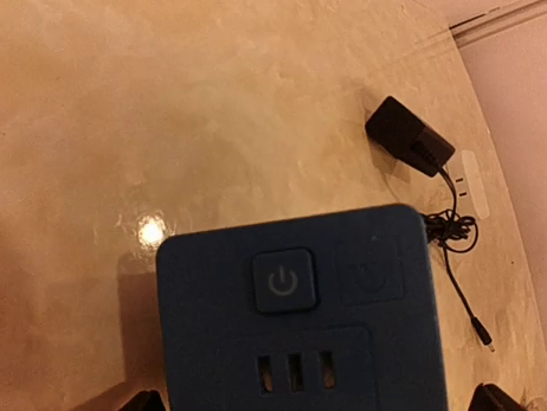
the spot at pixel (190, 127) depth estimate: 147 millimeters
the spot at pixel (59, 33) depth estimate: 115 millimeters
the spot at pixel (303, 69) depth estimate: 212 millimeters
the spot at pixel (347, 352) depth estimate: 74 millimeters
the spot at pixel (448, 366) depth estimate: 253 millimeters
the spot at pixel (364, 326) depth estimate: 75 millimeters
